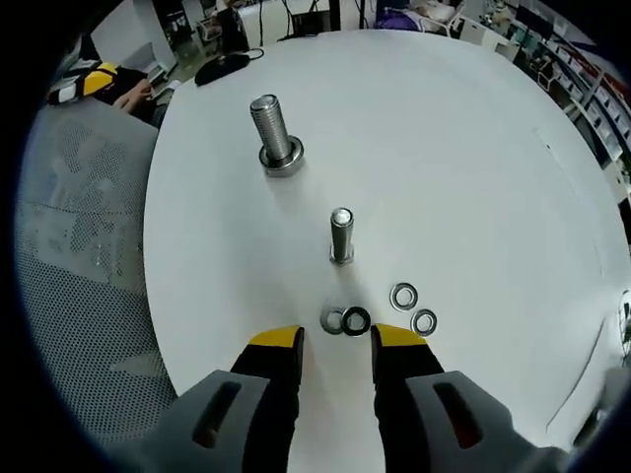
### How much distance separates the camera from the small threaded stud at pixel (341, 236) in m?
0.092

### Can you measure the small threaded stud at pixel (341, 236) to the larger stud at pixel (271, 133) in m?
0.088

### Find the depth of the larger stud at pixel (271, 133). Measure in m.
0.125

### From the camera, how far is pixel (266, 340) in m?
0.087

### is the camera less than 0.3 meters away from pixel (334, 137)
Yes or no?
Yes

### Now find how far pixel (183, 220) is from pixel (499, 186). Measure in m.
0.307

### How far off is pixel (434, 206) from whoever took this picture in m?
0.149

